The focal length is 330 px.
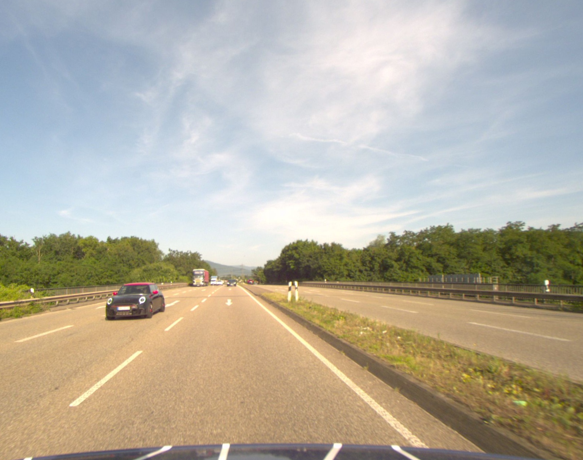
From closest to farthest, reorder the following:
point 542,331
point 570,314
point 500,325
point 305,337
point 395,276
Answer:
point 305,337, point 542,331, point 500,325, point 570,314, point 395,276

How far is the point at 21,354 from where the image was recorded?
6.33 m

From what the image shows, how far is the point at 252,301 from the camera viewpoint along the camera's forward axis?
68.4ft

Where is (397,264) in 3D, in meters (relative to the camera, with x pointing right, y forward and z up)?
(22.08, 78.16, -8.07)

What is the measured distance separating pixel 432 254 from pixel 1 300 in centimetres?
8644

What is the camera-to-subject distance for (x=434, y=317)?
43.9ft

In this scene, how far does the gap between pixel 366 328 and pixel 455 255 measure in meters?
78.6

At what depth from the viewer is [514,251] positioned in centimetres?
8088

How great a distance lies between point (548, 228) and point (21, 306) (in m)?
92.9

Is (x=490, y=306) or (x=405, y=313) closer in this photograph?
(x=405, y=313)

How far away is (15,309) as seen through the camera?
1216 cm

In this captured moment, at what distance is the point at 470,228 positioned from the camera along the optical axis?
85.5 metres

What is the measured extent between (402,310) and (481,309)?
14.8ft

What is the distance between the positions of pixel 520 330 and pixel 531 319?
4.14m

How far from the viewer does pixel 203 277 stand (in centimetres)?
7114

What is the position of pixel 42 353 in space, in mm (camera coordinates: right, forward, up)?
(-5787, 6377, -2818)

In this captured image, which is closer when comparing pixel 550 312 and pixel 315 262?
pixel 550 312

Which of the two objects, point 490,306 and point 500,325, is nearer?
point 500,325

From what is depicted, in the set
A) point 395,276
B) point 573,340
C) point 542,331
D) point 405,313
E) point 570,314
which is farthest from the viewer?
point 395,276

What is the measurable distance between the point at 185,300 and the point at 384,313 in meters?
14.7

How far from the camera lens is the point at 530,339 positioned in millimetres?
8999

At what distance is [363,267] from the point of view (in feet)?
253

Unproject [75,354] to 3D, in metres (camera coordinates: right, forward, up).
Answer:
(-4.91, 6.40, -2.79)
